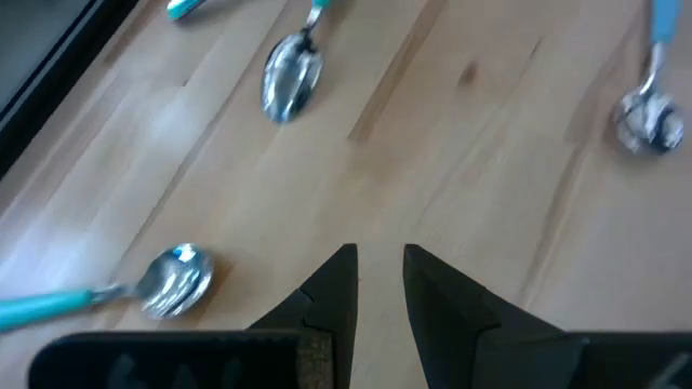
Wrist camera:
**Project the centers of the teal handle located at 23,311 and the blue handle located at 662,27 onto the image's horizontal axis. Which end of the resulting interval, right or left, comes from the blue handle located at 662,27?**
right

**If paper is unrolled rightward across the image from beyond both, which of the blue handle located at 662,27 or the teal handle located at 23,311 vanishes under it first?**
the teal handle

